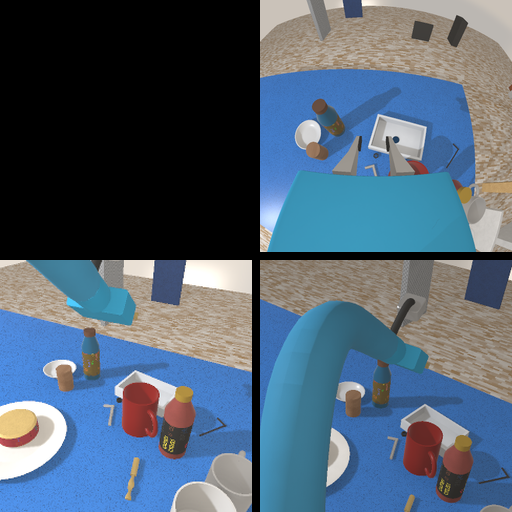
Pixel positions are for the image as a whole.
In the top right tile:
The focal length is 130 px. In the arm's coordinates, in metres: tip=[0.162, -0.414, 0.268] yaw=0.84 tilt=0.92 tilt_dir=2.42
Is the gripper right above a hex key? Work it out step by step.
Hex key: at (373, 168)
Where the gripper would land if lowered straight down: (374, 159)
Error right in the image: about -0.004 m
Error up in the image: about -0.024 m
Image right, in the arm's axes = (cos(yaw), sin(yaw)) = (cos(0.84), sin(0.84)) = (0.667, 0.745)
Image up, in the arm's axes = (-sin(yaw), cos(yaw)) = (-0.745, 0.667)
Move = error right * image right + error up * image up = -0.004 * (0.667, 0.745) + (-0.024) * (-0.745, 0.667) = (0.015, -0.019) m
New position = tip + move = (0.162, -0.414) + (0.015, -0.019) = (0.177, -0.433) m
Distance to move = sqrt(0.015^2 + (-0.019)^2) = 0.024 m
Lined up (within 0.02 m)? 0.024 >= 0.02, so no
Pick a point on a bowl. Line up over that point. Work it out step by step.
Bowl: at (307, 133)
Where the gripper would land if lowered straight down: (374, 159)
Error right in the image: about -0.209 m
Error up in the image: about 0.068 m
Image right, in the arm's axes = (cos(yaw), sin(yaw)) = (cos(0.84), sin(0.84)) = (0.667, 0.745)
Image up, in the arm's axes = (-sin(yaw), cos(yaw)) = (-0.745, 0.667)
Move = error right * image right + error up * image up = -0.209 * (0.667, 0.745) + 0.068 * (-0.745, 0.667) = (-0.190, -0.110) m
New position = tip + move = (0.162, -0.414) + (-0.190, -0.110) = (-0.028, -0.524) m
Distance to move = sqrt((-0.190)^2 + (-0.110)^2) = 0.220 m
Lined up to begin with (within 0.02 m)? 0.220 >= 0.02, so no
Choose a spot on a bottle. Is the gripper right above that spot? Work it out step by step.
Bottle: at (328, 117)
Where the gripper would land if lowered straight down: (374, 159)
Error right in the image: about -0.097 m
Error up in the image: about 0.073 m
Image right, in the arm's axes = (cos(yaw), sin(yaw)) = (cos(0.84), sin(0.84)) = (0.667, 0.745)
Image up, in the arm's axes = (-sin(yaw), cos(yaw)) = (-0.745, 0.667)
Move = error right * image right + error up * image up = -0.097 * (0.667, 0.745) + 0.073 * (-0.745, 0.667) = (-0.119, -0.024) m
New position = tip + move = (0.162, -0.414) + (-0.119, -0.024) = (0.043, -0.438) m
Distance to move = sqrt((-0.119)^2 + (-0.024)^2) = 0.121 m
Lined up (within 0.02 m)? 0.121 >= 0.02, so no
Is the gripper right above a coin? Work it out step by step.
Coin: at (396, 139)
Where the gripper would land if lowered straight down: (374, 159)
Error right in the image: about 0.058 m
Error up in the image: about 0.053 m
Image right, in the arm's axes = (cos(yaw), sin(yaw)) = (cos(0.84), sin(0.84)) = (0.667, 0.745)
Image up, in the arm's axes = (-sin(yaw), cos(yaw)) = (-0.745, 0.667)
Move = error right * image right + error up * image up = 0.058 * (0.667, 0.745) + 0.053 * (-0.745, 0.667) = (-0.001, 0.079) m
New position = tip + move = (0.162, -0.414) + (-0.001, 0.079) = (0.161, -0.335) m
Distance to move = sqrt((-0.001)^2 + 0.079^2) = 0.079 m
Lined up (within 0.02 m)? 0.079 >= 0.02, so no
